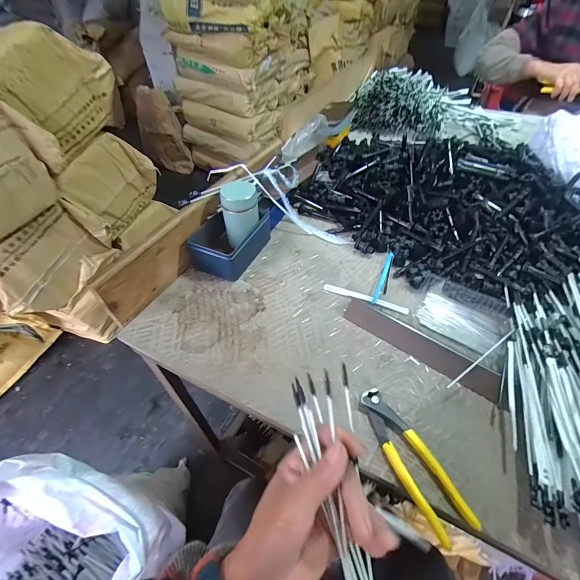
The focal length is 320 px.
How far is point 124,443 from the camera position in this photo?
121.7 centimetres

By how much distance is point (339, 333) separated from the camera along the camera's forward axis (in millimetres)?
494

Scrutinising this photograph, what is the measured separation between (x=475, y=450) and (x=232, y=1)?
246.4cm

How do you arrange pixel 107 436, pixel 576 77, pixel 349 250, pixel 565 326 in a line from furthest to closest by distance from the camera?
pixel 107 436 → pixel 576 77 → pixel 349 250 → pixel 565 326

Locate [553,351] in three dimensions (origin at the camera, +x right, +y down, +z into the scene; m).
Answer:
(0.324, 0.075, 0.393)

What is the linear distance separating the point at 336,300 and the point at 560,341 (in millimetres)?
298

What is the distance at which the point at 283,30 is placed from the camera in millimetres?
2212

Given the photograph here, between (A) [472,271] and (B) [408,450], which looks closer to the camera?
(B) [408,450]

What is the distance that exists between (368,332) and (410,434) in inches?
6.29

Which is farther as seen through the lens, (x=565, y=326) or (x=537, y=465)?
(x=565, y=326)

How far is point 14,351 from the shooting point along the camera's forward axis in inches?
56.18

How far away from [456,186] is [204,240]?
1.704 ft

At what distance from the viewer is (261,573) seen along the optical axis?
21.6cm

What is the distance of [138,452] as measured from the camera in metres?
1.197

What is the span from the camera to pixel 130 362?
1.462 metres

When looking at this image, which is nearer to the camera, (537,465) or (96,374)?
(537,465)

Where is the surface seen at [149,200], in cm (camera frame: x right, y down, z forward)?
(-71.4, -45.5, 161.9)

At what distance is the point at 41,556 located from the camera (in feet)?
2.594

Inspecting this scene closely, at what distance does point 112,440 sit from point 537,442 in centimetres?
138.5

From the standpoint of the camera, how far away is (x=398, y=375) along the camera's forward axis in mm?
442

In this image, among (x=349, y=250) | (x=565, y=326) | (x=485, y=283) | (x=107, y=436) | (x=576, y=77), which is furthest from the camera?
(x=107, y=436)

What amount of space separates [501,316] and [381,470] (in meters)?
0.318

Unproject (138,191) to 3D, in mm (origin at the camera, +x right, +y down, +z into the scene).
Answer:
(-731, -476, 1546)
